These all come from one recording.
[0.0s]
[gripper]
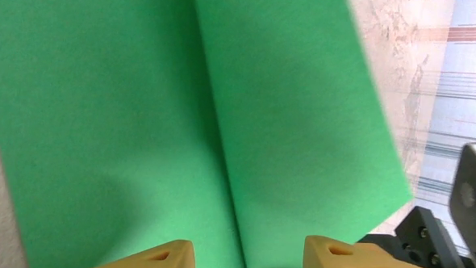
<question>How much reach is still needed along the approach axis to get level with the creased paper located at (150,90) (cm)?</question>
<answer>2.4</answer>
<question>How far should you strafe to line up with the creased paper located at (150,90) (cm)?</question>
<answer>left: 3.0</answer>
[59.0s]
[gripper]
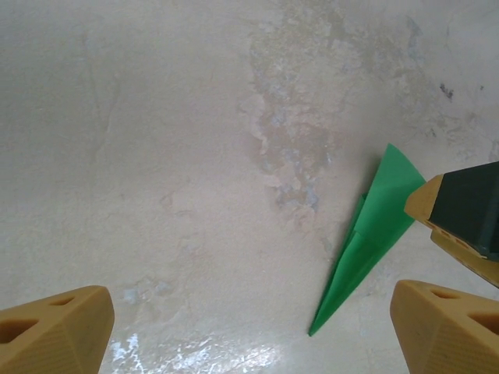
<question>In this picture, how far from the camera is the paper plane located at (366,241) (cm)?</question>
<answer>28.3</answer>
